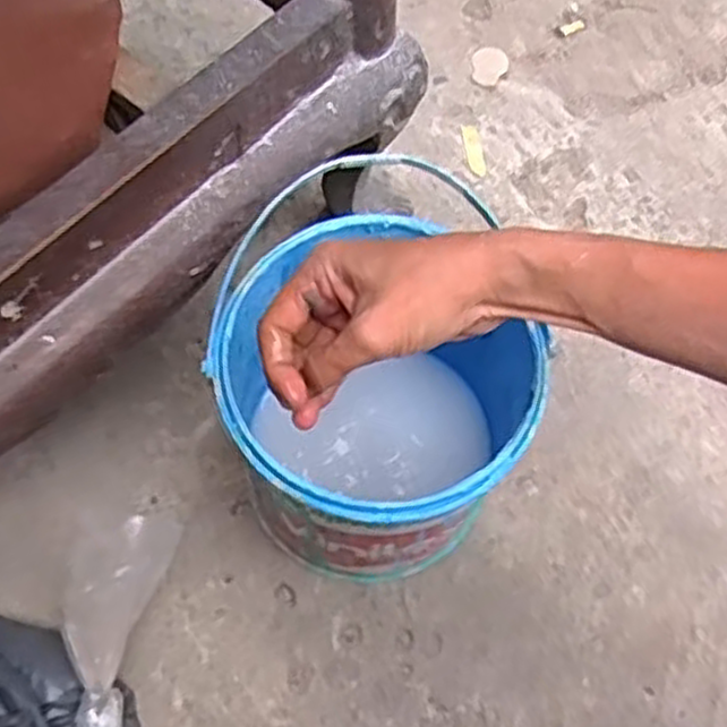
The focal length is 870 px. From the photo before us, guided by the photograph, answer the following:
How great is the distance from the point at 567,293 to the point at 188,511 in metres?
0.365

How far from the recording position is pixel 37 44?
403mm

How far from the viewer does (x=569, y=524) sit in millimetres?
641

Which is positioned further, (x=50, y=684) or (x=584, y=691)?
(x=584, y=691)

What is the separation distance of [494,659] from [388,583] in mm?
88

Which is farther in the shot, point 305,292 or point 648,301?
point 305,292

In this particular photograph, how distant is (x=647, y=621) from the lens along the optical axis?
2.002 ft

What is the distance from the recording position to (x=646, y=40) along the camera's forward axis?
885 millimetres

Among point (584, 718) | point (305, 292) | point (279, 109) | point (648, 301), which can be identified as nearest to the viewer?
point (648, 301)

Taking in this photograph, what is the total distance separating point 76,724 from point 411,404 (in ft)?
0.990

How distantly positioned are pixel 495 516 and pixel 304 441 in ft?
0.496

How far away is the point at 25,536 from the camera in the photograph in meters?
0.615

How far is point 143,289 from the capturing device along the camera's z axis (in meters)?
0.474

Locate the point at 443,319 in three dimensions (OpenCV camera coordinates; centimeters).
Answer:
(3.5, -1.9, 38.5)

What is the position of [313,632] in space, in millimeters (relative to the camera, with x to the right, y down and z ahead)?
(-35, 186, 598)

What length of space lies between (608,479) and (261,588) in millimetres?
272

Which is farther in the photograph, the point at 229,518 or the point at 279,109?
the point at 229,518

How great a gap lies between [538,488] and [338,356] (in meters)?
0.312

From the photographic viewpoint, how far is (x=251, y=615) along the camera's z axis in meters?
0.603

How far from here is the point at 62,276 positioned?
0.445 m

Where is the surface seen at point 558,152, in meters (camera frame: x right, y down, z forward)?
(0.179, -0.193, 0.805)

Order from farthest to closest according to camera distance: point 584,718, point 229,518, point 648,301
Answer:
point 229,518 > point 584,718 > point 648,301

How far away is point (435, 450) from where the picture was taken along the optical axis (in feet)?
2.017
